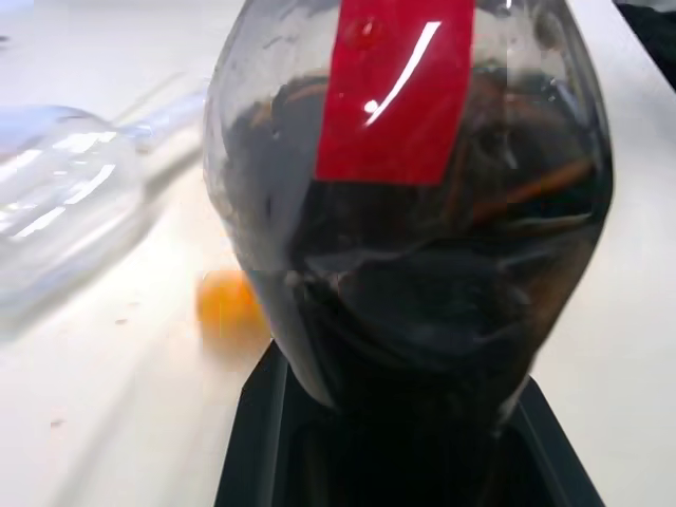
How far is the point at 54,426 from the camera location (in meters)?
0.15

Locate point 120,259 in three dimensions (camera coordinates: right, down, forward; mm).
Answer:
(-109, 2, 208)

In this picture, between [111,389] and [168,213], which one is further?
[168,213]

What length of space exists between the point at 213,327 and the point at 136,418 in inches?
1.64

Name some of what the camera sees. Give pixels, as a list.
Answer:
- dark drink [423,275]

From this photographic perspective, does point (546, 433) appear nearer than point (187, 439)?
Yes

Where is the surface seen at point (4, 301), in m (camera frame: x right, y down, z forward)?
(-0.152, 0.021, 0.187)

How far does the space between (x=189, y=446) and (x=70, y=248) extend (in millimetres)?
118

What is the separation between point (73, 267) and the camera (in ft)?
0.66

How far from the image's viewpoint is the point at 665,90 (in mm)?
310

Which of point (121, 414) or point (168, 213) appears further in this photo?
point (168, 213)

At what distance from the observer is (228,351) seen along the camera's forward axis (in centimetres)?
16.0

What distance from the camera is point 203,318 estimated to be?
0.17m

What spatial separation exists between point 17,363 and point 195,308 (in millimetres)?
74

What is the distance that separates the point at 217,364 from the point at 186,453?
0.03 m

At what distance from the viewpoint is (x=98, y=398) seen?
15.3 centimetres

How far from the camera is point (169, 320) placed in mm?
176

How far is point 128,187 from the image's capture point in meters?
0.22
